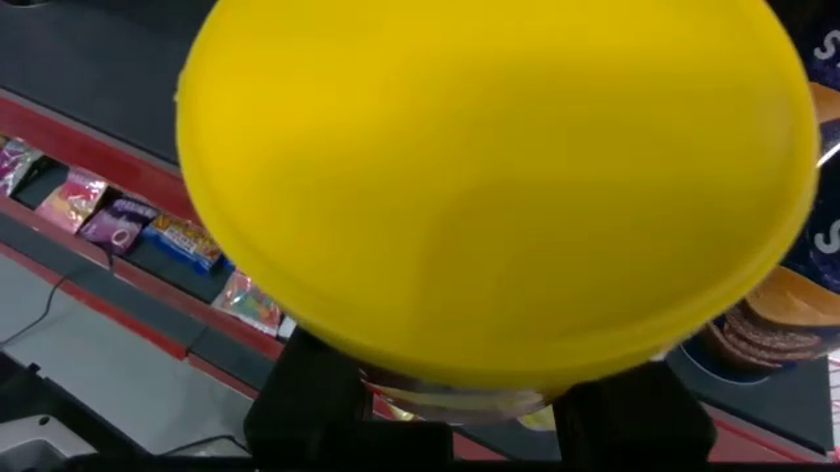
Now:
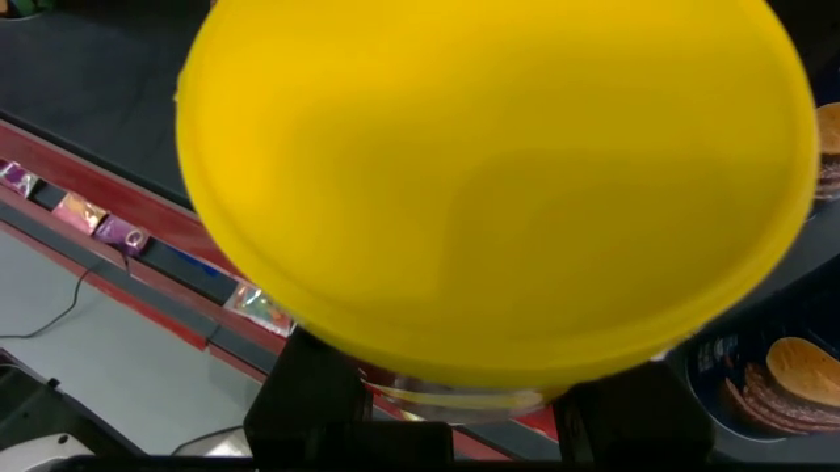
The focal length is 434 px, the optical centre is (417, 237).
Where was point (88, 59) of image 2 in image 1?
[95, 44]
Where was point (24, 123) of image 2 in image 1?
[29, 100]
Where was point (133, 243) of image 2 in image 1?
[119, 242]
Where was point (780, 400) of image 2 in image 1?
[756, 330]
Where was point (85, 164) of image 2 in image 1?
[92, 137]
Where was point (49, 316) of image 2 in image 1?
[19, 325]
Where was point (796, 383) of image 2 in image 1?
[769, 308]
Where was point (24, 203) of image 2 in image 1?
[5, 203]
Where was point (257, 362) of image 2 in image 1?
[238, 371]
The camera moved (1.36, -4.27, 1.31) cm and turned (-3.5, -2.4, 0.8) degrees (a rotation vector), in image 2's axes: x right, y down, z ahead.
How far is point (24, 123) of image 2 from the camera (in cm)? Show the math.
Match in image 1: (29, 100)
Lens distortion: small
Corrected for the turn = (29, 100) rotated by (3.5, 2.4, -0.8) degrees = (51, 81)
Shift in y = 81 - 123 = -42 px
Pixels from centre = 81 - 237 = -156 px
Depth = (focal length * move down - pixels from centre * move ahead) / shift = (434 * (-4.27) - (-156) * 1.31) / (-42) = (-1853.18 - (-204.36)) / (-42) = -1648.82 / (-42) = 39.3 cm
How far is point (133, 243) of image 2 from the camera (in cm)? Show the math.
Match in image 1: (119, 242)
Lens distortion: small
Corrected for the turn = (119, 242) rotated by (3.5, 2.4, -0.8) degrees = (145, 220)
Shift in y = 220 - 243 = -23 px
Pixels from centre = 220 - 237 = -17 px
Depth = (focal length * move down - pixels from centre * move ahead) / shift = (434 * (-4.27) - (-17) * 1.31) / (-23) = (-1853.18 - (-22.27)) / (-23) = -1830.91 / (-23) = 79.6 cm
